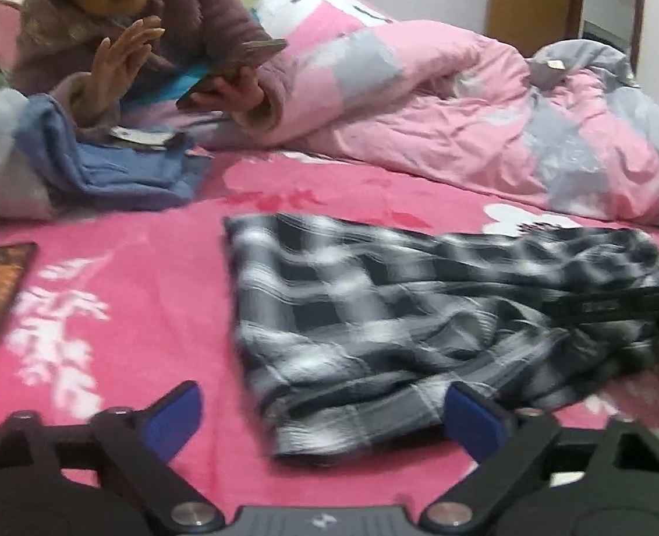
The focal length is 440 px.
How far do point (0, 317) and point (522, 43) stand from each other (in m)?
2.809

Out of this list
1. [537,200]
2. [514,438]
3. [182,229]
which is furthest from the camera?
[537,200]

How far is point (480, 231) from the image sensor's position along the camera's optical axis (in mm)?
538

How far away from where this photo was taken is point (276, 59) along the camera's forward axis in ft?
2.447

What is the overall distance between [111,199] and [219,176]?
0.192 m

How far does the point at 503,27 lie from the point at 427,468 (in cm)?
267.3

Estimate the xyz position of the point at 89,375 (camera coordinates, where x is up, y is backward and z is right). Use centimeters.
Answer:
(-5.5, -19.6, -12.4)

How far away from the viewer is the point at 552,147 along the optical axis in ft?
2.352

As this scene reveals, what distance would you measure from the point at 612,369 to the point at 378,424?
18.5 cm

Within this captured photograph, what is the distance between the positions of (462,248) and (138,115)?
62.5cm

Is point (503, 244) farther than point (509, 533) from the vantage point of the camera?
Yes

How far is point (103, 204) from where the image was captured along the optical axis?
420 millimetres

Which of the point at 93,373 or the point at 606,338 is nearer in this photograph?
the point at 93,373

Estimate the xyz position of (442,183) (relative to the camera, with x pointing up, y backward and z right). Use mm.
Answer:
(145, -718, 192)

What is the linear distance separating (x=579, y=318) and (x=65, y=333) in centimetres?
32.8

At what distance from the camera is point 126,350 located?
222mm

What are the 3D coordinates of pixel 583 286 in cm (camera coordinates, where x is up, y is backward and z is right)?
(-1.5, -35.8, 23.7)

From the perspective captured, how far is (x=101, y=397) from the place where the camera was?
0.607ft

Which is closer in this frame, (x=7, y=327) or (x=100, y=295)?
(x=7, y=327)

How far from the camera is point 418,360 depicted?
0.696 ft

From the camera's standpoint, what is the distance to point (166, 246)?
36.2 cm

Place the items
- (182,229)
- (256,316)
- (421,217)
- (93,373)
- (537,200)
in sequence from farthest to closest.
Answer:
(537,200)
(421,217)
(182,229)
(256,316)
(93,373)

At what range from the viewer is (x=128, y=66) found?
47.6 centimetres
